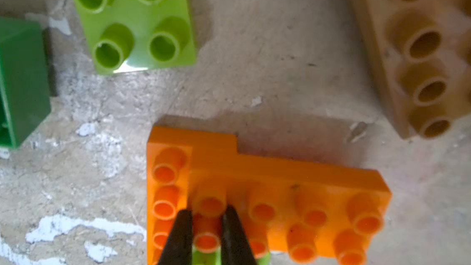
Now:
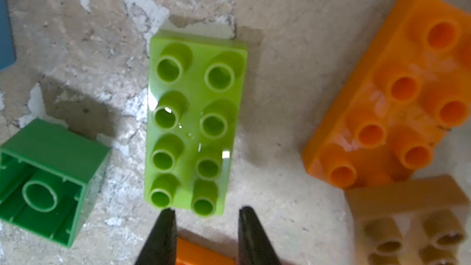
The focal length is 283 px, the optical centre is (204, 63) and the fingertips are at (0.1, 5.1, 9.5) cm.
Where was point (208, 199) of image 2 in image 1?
[166, 34]
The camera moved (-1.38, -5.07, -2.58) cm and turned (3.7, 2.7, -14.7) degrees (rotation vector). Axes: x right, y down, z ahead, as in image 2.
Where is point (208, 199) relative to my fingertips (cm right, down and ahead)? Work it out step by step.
Same point in image 1: (166, 34)
Lens distortion: small
Corrected for the turn = (166, 34) rotated by (-3.7, -2.7, 14.7) degrees = (159, 42)
Parallax in y = 42 - 199 = -157 px
Pixels from centre = 42 - 63 = -21 px
Depth = (focal length * move down - pixels from centre * move ahead) / parallax = (283 * (-5.07) - (-21) * (-2.58)) / (-157) = (-1434.81 - 54.18) / (-157) = -1488.99 / (-157) = 9.5 cm
Right of the camera ≈ 0.1 cm
Down from the camera ≈ 4.2 cm
Offset = (right, down, depth) - fingertips = (0.1, 4.2, 9.5) - (0.1, 5.1, 9.5) = (0.0, -0.9, 0.0) cm
Between the fingers? yes
